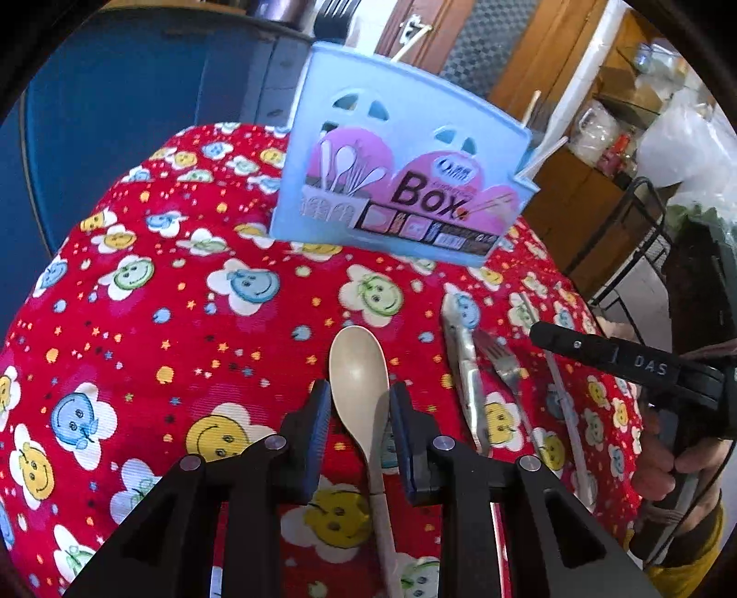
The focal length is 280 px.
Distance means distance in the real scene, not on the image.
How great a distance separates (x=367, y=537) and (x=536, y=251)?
0.415 meters

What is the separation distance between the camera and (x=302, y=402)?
12.3 centimetres

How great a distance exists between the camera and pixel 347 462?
0.360 feet

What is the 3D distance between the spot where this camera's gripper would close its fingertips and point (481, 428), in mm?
69

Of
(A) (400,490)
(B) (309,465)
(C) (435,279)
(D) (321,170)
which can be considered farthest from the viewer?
(C) (435,279)

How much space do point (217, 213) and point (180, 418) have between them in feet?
0.541

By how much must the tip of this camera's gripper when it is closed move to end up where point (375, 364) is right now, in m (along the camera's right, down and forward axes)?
(0.006, -0.012, 0.002)

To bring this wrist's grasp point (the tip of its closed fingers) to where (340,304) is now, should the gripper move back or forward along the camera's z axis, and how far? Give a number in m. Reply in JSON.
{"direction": "forward", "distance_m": 0.029}

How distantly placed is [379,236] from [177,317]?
5.50 inches

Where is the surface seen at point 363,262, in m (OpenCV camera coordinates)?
(0.000, -0.034, 0.181)

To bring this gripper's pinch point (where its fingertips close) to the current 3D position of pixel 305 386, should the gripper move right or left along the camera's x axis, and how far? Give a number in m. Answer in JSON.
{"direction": "left", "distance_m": 0.027}

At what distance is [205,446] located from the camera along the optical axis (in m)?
0.093

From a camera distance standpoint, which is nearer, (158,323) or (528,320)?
(158,323)

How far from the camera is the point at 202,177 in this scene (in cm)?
22.0

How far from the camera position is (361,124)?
131mm

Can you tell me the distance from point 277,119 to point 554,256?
126.8 centimetres

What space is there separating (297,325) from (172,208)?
155 mm

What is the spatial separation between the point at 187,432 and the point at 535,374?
0.735 ft

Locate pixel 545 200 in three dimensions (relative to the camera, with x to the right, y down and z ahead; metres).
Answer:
(0.769, -0.487, 0.950)

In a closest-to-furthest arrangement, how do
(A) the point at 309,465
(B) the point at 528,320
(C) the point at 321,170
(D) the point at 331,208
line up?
(A) the point at 309,465, (C) the point at 321,170, (D) the point at 331,208, (B) the point at 528,320

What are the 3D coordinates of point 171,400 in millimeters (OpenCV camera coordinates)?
(-81, 36, 97)

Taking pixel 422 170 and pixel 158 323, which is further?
pixel 422 170

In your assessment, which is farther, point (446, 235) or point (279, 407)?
point (446, 235)

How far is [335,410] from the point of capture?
12.4cm

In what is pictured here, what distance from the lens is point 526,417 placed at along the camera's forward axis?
156 mm

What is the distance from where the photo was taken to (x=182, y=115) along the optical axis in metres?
0.435

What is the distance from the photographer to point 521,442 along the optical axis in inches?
5.60
